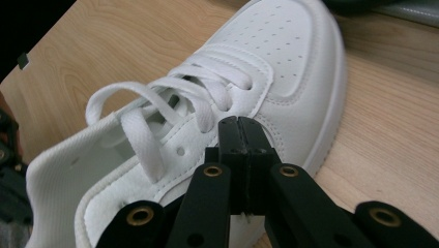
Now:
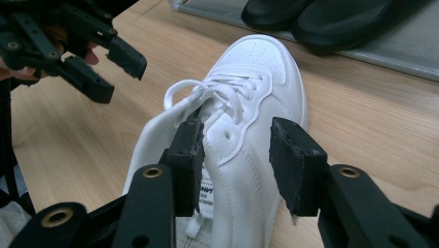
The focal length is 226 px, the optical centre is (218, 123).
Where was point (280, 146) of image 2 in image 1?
on the gripper
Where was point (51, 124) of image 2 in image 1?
[38, 114]
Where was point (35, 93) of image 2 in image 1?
[26, 77]
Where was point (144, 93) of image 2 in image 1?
[124, 77]
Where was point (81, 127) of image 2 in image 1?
[64, 119]
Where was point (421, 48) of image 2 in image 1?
out of view
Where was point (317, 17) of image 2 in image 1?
out of view
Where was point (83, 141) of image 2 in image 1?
[65, 136]
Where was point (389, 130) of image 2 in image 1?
out of view
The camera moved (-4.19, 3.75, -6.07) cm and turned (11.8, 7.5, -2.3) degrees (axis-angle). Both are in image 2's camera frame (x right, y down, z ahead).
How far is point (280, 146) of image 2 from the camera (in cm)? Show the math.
Match in image 1: it moves with the camera, so can't triangulate
Estimated depth ≈ 9.0 cm
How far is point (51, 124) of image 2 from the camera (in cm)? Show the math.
Match in image 1: (38, 114)
Lens distortion: small
Corrected for the turn = (38, 114) rotated by (-11.8, -7.5, 2.3) degrees = (-19, 154)
Disparity in x = -19 - 51 = -70 px
Pixels from centre = -19 - 218 = -237 px
Depth = (focal length · move right - pixels from centre · move ahead) / disparity = (226 · (-4.19) - (-237) · (-6.07)) / (-70) = (-946.94 - 1438.59) / (-70) = -2385.53 / (-70) = 34.1 cm
